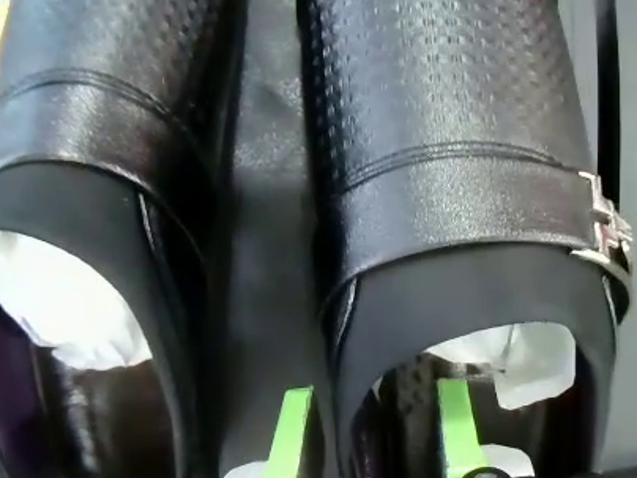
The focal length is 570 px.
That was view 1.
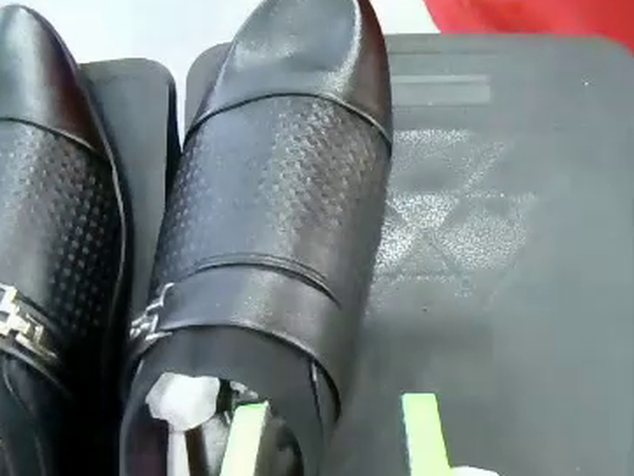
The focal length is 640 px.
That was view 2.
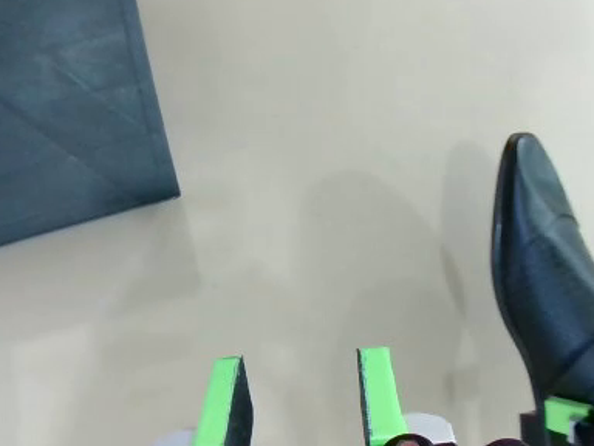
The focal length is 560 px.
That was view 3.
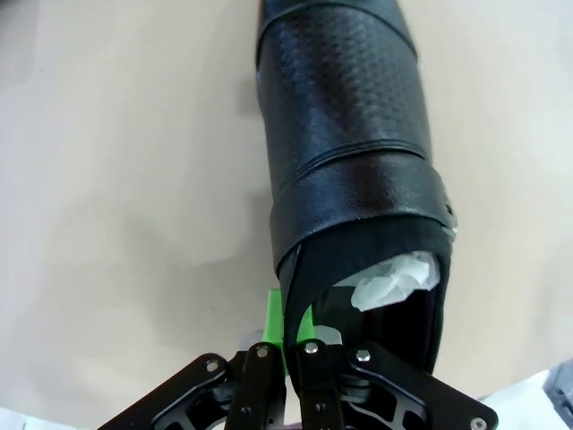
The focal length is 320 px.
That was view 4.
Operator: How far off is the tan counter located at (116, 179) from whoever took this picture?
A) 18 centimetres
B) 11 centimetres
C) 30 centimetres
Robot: A
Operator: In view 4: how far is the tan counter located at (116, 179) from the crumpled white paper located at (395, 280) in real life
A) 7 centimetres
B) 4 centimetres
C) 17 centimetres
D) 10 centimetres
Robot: C
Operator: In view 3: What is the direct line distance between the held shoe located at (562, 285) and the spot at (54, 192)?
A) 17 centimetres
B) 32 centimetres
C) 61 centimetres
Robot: B
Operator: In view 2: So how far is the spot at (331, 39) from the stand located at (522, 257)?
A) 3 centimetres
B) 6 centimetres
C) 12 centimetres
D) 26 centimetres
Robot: C
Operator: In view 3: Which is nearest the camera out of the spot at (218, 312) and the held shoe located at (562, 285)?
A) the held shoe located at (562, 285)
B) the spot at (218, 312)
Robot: A
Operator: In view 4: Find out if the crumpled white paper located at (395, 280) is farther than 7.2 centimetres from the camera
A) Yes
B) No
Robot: A
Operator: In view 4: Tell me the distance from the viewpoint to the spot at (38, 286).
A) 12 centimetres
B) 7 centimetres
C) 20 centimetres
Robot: C
